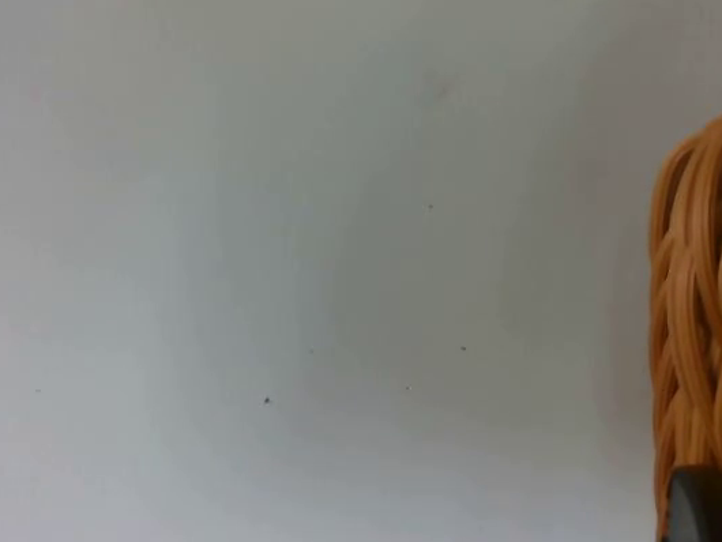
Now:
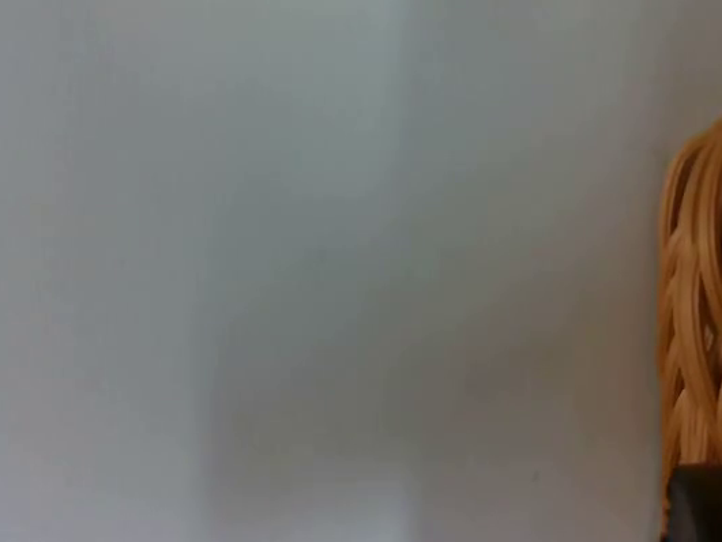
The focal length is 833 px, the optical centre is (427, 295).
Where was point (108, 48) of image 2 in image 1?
[648, 30]
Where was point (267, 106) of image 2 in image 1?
[699, 77]
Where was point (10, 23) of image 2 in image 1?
[617, 8]
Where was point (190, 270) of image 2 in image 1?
[649, 143]
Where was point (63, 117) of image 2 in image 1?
[624, 56]
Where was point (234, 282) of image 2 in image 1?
[664, 155]
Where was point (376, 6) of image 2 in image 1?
out of view
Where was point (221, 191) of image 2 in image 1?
[671, 110]
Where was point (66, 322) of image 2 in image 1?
[598, 149]
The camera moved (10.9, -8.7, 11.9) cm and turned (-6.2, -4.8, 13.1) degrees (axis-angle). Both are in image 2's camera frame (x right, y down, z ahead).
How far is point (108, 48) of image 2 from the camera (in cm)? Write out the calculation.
In image 1: (648, 30)
Lens distortion: small
With the camera's turn undone = (648, 30) rotated by (6.2, 4.8, -13.1) degrees = (654, -136)
Disparity in x = 654 - 108 = 546 px
Pixels from centre = 654 - 427 = 227 px
Depth = (focal length · move right - pixels from centre · move ahead) / disparity = (833 · 10.9 - 227 · 11.9) / 546 = (9079.7 - 2701.3) / 546 = 6378.4 / 546 = 11.7 cm
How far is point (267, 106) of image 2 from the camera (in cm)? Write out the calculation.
In image 1: (699, 77)
Lens distortion: small
With the camera's turn undone = (699, 77) rotated by (6.2, 4.8, -13.1) degrees = (719, -99)
Disparity in x = 719 - 267 = 452 px
Pixels from centre = 719 - 427 = 292 px
Depth = (focal length · move right - pixels from centre · move ahead) / disparity = (833 · 10.9 - 292 · 11.9) / 452 = (9079.7 - 3474.8) / 452 = 5604.9 / 452 = 12.4 cm
